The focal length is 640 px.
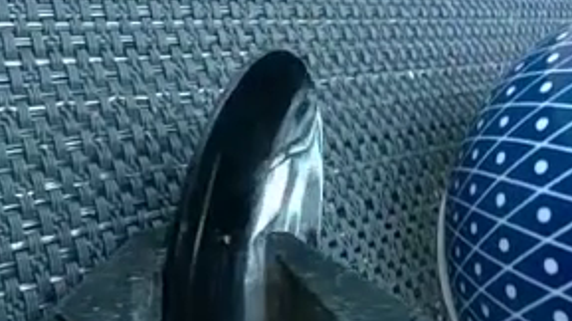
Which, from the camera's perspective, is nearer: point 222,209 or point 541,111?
point 222,209

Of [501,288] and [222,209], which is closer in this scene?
[222,209]

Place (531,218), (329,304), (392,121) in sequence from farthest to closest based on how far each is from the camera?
(392,121) → (531,218) → (329,304)

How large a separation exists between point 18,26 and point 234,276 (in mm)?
54

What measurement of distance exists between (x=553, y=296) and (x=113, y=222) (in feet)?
0.282

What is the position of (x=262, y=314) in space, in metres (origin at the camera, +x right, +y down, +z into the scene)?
(-0.004, 0.023, 0.099)

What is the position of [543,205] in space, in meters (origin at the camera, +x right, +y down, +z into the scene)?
(0.050, 0.009, 0.142)

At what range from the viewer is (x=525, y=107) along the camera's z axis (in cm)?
15.8

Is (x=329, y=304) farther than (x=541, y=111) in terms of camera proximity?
No

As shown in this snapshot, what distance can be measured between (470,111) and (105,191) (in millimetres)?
125

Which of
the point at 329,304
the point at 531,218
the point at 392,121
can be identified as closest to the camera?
the point at 329,304

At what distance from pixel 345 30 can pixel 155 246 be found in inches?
3.43

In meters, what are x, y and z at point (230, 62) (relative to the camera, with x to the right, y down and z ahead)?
(-0.012, -0.020, 0.134)

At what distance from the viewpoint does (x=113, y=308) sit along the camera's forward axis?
0.073 meters

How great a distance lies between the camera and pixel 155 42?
0.121 meters

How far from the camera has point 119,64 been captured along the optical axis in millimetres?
114

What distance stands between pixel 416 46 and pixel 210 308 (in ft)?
0.375

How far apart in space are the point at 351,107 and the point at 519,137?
37 millimetres

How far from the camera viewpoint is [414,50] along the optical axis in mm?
184

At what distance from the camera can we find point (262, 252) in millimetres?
101

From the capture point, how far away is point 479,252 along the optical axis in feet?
0.501

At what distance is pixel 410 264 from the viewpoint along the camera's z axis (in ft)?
0.549

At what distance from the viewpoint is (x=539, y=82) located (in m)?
0.161
